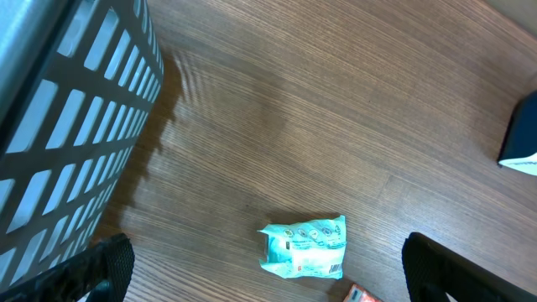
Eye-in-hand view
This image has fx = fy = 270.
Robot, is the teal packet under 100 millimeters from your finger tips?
No
